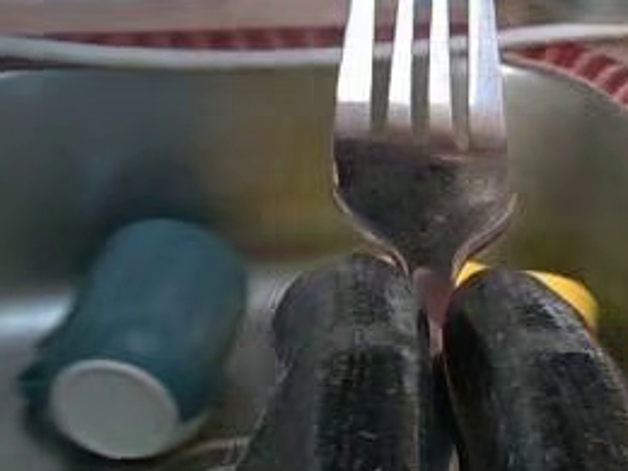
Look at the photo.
Can you tell if the fork near 416,112 is closer to the camera than the surface at 247,237?
=> yes
Can you tell if the surface at 365,39 is closer to the camera than the surface at 561,49?
=> yes
Can you tell if the surface at 445,276 is closer to the camera than the surface at 92,462?
=> yes
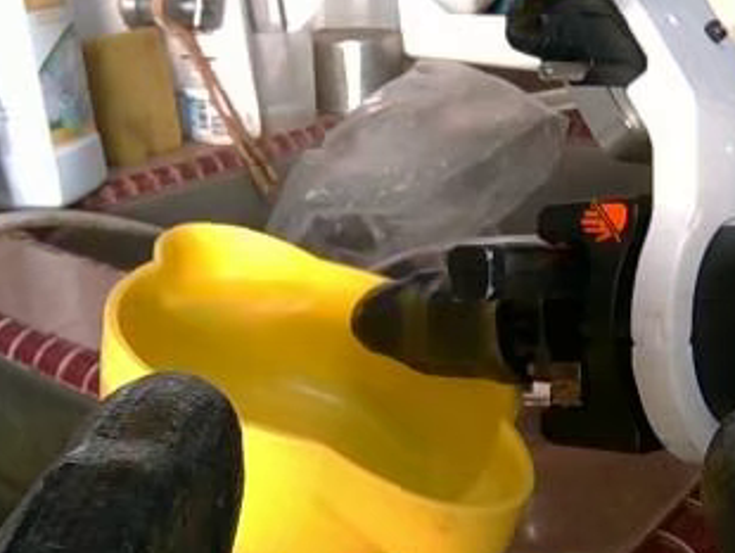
Can you tell if the surface at 326,293 is closer to the camera than the surface at 53,274?
=> yes
Can you tell if the surface at 214,487 is closer to the camera than the surface at 171,269?
=> yes
Can you tell if the surface at 164,437 is closer to the camera than the surface at 152,84?
=> yes
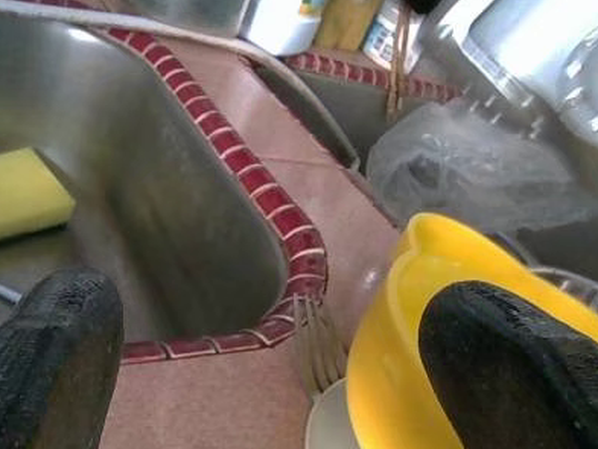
Can you tell if the surface at 178,117 is closer to the camera than the surface at 215,40?
=> yes
Can you tell if the surface at 89,194 is closer to the camera than the surface at 595,102?
=> no
Can you tell if the surface at 107,323 is closer to the camera than the surface at 133,235?
=> yes
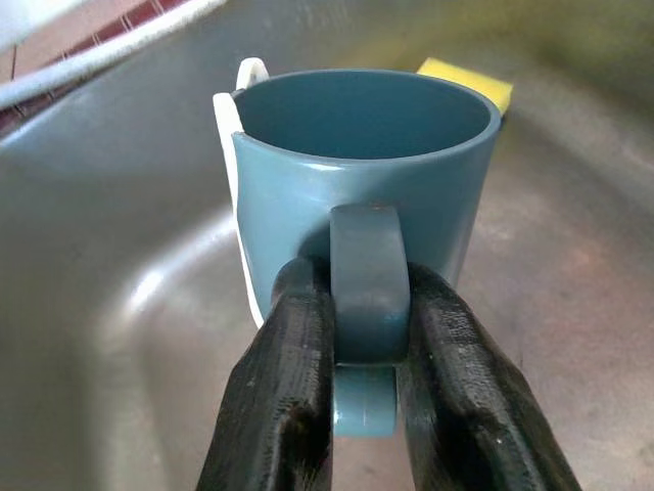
Can you tell if the surface at 92,147 is closer to the camera than the blue mug near 358,174?
=> no
Can you tell if the surface at 606,257 is closer to the camera than the surface at 322,238?
=> no
Can you tell if the surface at 221,41 is closer to the camera than the surface at 120,274?
=> yes
